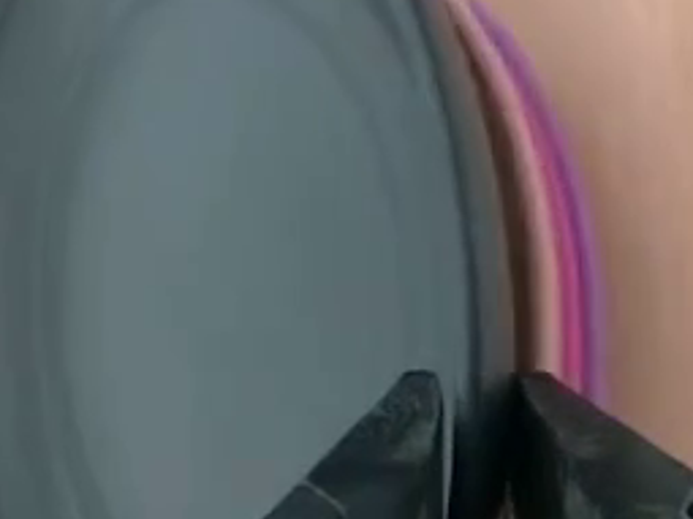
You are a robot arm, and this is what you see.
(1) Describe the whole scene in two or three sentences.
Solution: A large grey plate-like object fills most of the view, with the rims of pale pink or cream, magenta and purple ones showing along its right side. Two dark gripper fingers reach in from the bottom, one on each side of the grey rim. The background at the right is a blurry tan surface.
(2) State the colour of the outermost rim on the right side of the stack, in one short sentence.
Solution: The outermost rim on the right is purple.
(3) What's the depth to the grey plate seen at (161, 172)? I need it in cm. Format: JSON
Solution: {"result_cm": 18.1}
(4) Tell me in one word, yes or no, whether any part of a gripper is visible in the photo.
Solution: Yes
